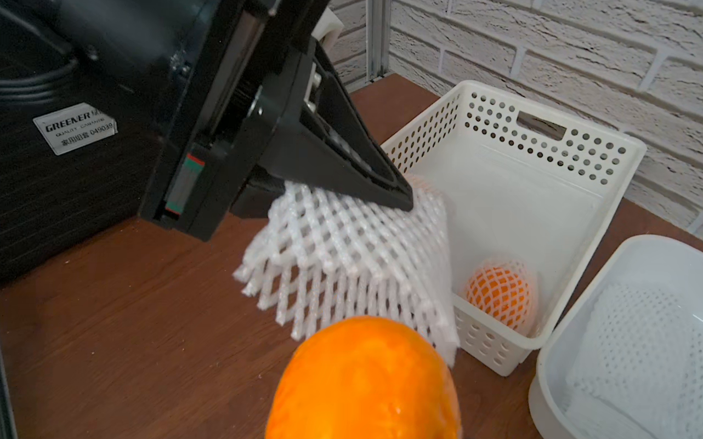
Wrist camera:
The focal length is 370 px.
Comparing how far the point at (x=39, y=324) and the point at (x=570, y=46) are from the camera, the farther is the point at (x=570, y=46).
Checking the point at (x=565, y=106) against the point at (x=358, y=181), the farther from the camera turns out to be the point at (x=565, y=106).
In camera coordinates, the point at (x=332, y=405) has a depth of 3.1 inches.
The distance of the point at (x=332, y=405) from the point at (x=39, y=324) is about 18.3 inches.
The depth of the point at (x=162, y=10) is 4.9 inches.
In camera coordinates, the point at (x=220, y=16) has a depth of 4.4 inches.
